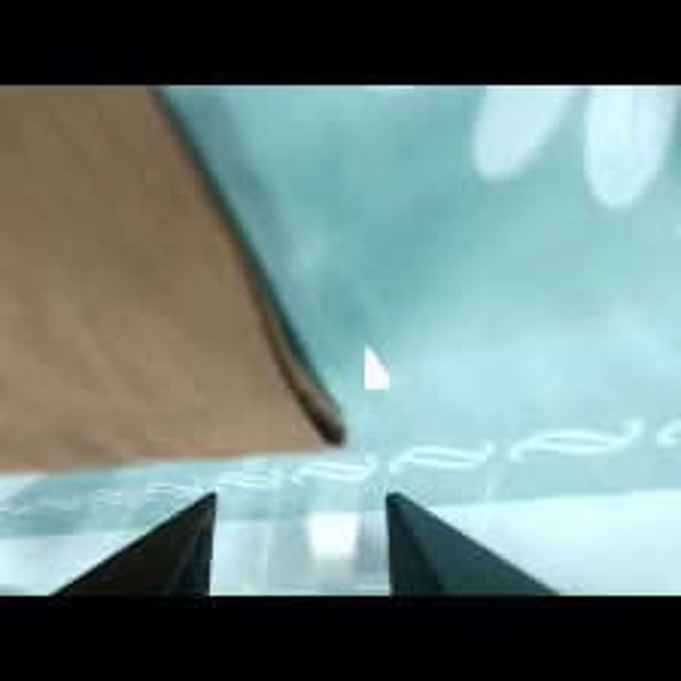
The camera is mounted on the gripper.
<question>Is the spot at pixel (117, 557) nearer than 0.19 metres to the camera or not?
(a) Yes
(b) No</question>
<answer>(a)</answer>
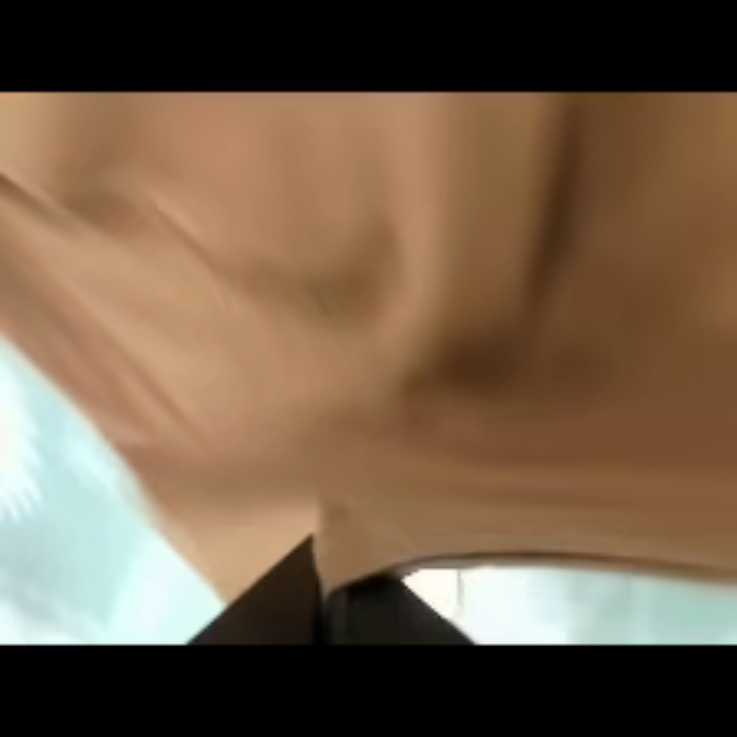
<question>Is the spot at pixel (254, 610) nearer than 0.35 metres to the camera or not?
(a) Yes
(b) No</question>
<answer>(a)</answer>
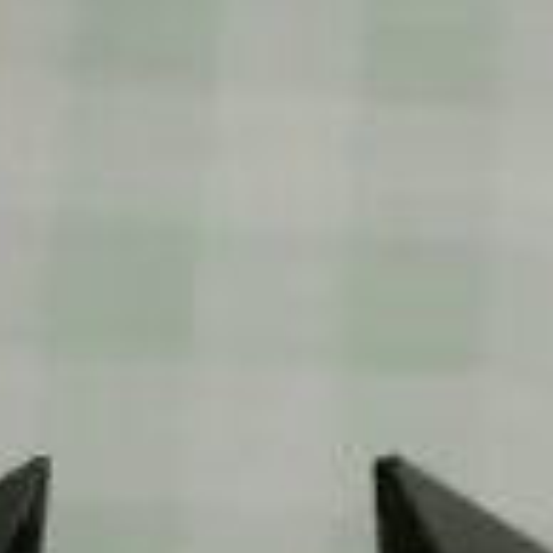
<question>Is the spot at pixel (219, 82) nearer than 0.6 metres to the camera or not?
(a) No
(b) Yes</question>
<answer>(b)</answer>
